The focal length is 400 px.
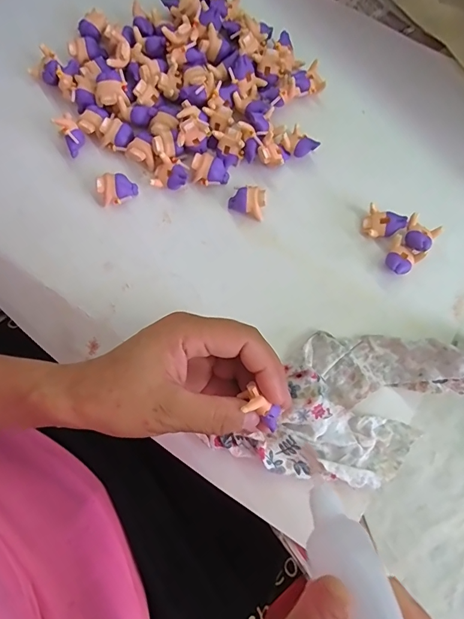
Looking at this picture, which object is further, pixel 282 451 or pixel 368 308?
pixel 368 308

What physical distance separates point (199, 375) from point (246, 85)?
24.0 centimetres

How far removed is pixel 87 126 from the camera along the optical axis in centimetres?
32.5

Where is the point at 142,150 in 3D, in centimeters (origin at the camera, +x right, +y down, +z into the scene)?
(-7.1, -12.6, 32.1)

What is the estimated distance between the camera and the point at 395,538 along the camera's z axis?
0.28 meters

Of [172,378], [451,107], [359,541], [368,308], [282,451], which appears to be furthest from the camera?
[451,107]

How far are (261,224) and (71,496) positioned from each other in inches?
10.34

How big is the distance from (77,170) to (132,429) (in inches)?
8.73

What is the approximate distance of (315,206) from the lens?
12.89 inches

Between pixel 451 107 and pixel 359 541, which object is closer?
pixel 359 541

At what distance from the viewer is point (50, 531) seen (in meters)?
0.29

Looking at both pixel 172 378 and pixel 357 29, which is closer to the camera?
pixel 172 378

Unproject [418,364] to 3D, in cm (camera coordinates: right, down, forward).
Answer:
(13.2, 3.9, 28.5)

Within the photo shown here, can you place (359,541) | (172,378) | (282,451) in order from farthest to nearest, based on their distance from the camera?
(282,451) → (172,378) → (359,541)

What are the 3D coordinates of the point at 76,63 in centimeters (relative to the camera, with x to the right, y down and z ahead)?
(-12.9, -20.5, 33.6)

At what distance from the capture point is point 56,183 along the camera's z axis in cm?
33.8

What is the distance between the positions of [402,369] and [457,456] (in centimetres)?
7.4

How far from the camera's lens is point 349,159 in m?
0.33

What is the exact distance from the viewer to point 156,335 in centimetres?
23.9

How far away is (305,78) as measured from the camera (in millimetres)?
338

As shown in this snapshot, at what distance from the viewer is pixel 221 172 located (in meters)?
0.32

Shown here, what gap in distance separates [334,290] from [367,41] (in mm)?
231

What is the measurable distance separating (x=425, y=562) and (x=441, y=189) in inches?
11.04
